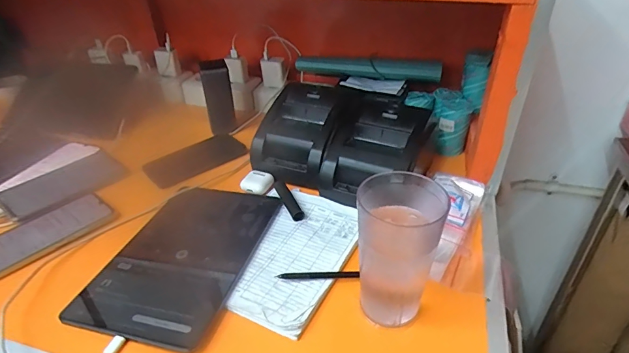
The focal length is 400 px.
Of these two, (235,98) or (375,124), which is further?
(235,98)

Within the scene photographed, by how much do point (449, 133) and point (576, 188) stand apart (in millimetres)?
400

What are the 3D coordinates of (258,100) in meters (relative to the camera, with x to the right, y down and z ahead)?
(-0.120, -0.161, 0.857)

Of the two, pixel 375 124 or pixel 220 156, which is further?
pixel 220 156

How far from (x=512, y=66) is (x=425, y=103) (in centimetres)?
21.5

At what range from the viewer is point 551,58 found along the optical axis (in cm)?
76.1

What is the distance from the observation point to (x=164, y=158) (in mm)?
742

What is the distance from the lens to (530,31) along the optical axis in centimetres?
46.6

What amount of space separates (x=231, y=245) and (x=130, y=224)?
0.567 ft

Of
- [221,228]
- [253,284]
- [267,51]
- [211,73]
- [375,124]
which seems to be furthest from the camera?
[267,51]

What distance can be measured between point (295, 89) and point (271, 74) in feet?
0.595

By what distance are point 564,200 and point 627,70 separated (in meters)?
0.295

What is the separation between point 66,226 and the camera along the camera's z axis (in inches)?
21.28

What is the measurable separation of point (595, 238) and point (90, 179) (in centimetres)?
97.1

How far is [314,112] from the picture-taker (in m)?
0.657

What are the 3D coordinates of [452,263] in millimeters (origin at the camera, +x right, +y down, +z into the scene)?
(167, 105, 489)

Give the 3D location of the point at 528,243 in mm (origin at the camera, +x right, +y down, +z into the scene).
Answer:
(521, 164, 984)

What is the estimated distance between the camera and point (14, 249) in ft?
1.683

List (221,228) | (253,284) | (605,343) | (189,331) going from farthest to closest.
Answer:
1. (605,343)
2. (221,228)
3. (253,284)
4. (189,331)

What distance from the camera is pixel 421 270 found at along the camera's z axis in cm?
38.7

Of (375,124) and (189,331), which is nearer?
(189,331)

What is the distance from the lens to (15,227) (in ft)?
1.828

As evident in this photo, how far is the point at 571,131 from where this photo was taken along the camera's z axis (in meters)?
0.825
